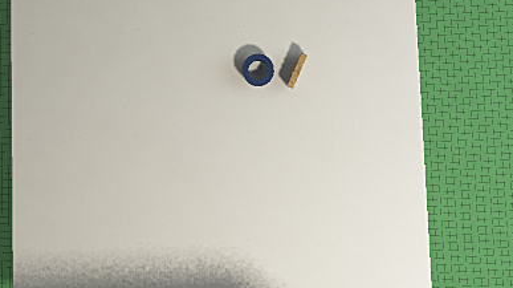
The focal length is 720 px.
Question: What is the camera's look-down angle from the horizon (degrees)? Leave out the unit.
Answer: 88

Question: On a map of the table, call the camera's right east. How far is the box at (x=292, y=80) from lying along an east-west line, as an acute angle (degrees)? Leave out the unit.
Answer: 66

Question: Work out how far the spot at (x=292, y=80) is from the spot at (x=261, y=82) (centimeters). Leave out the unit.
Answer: 4.7

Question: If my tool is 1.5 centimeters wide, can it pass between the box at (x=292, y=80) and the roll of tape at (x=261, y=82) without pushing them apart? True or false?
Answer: True.

